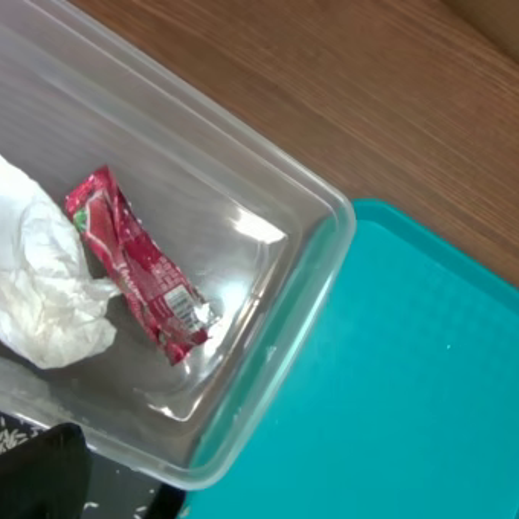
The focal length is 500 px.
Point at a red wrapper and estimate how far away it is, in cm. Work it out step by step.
Location: (168, 307)
Edge pixels: (79, 185), (196, 345)
Apparent size = sqrt((196 - 79)^2 + (345 - 185)^2) = 198 px
Physical size: about 13.0 cm
Depth = focal length * physical size / apparent size = 500 * 13.0 / 198 = 32.8 cm
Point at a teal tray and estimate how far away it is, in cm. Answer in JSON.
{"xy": [399, 457], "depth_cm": 40.7}
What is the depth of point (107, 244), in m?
0.32
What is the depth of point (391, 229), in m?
0.41
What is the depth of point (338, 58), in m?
0.41
